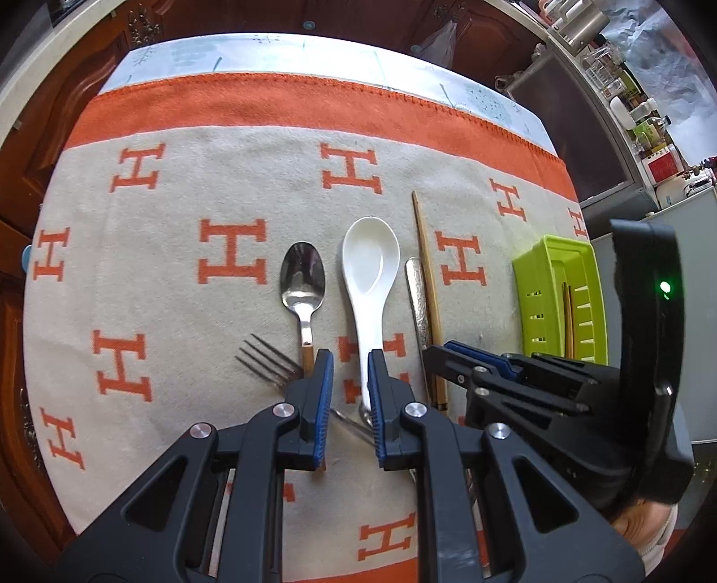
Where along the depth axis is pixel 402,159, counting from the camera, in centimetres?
21.8 centimetres from the camera.
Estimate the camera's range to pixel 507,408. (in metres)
Its depth is about 0.094 metres.
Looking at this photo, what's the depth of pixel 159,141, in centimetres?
Approximately 16.2 centimetres.
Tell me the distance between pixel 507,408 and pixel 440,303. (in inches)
Somewhere around 4.4 inches.
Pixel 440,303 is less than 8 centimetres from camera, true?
no
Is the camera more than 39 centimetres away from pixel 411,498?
no
